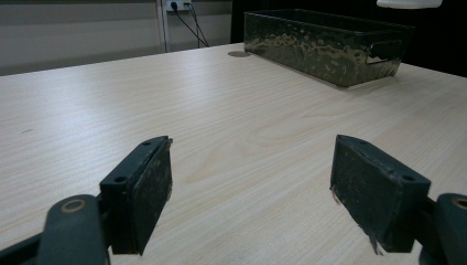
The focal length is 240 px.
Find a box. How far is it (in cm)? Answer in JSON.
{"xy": [325, 48], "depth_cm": 35.1}
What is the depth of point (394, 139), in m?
0.251
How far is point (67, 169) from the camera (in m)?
0.185
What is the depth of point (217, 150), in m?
0.217
